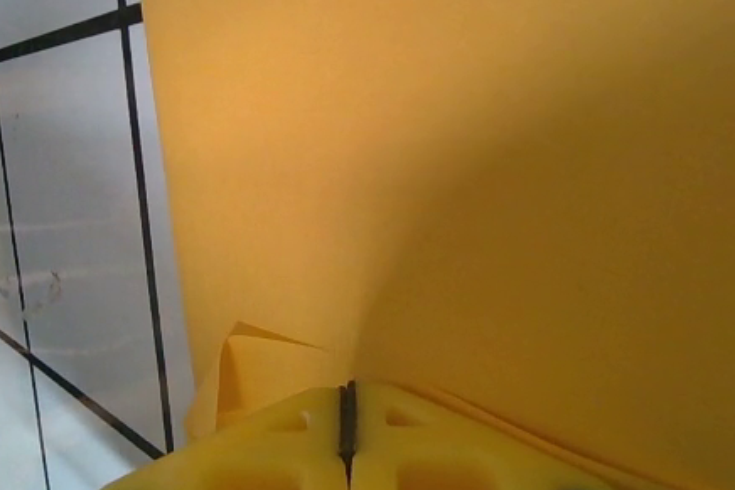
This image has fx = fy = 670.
Gripper needs to face the orange-yellow paper sheet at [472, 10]. What's the shift across and up/down? Give it in mm. A rough figure will do. Digits only. Use signs: + is right and down.
[+13, -56]

Give the along-axis distance from the fingertip plane to the orange-yellow paper sheet. Give it in mm. A rough figure will do. Digits only.
6

